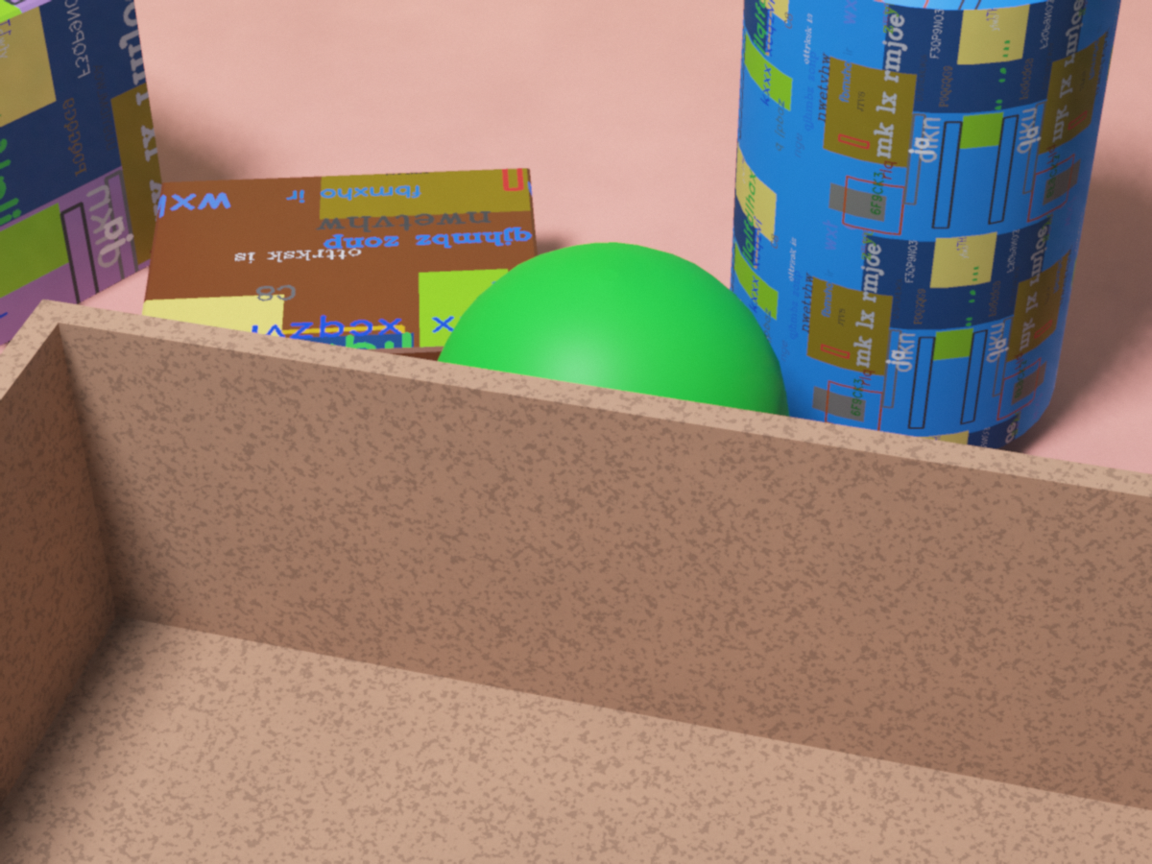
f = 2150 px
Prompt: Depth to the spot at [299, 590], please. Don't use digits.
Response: Forty-one centimetres.

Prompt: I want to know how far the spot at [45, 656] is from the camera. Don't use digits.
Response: Forty centimetres.

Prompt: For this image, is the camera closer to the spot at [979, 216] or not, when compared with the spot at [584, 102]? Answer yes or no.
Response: Yes.

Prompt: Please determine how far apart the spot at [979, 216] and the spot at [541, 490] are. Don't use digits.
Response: Eleven centimetres.

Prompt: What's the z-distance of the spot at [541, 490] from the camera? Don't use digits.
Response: Thirty-seven centimetres.

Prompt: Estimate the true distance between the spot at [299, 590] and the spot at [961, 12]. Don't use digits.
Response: Sixteen centimetres.

